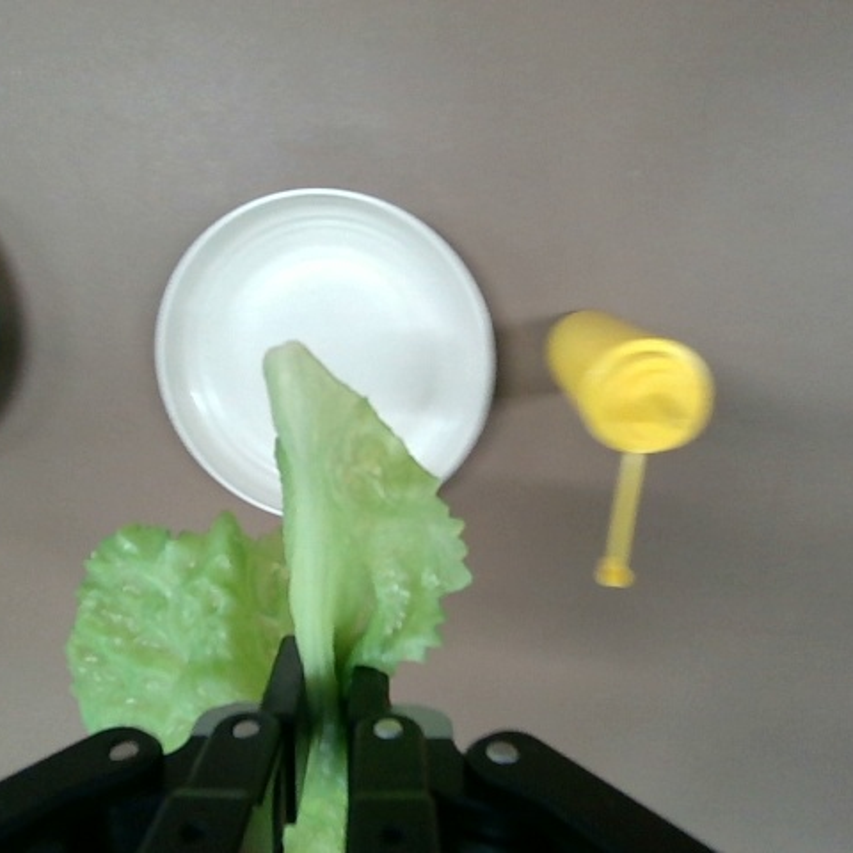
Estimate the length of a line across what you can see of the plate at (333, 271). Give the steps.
Actual size: about 20.1 cm
Edge pixels: (159, 377), (486, 310)
Size in the image = sqrt((486 - 159)^2 + (377 - 310)^2) = 334 px
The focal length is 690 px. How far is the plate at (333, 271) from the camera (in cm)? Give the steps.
Depth = focal length * actual size / size in the image = 690 * 20.1 / 334 = 41.5 cm
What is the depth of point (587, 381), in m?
0.288
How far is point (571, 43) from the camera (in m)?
0.370
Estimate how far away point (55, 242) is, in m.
0.430
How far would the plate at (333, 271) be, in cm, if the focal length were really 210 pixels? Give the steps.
Depth = focal length * actual size / size in the image = 210 * 20.1 / 334 = 12.6 cm
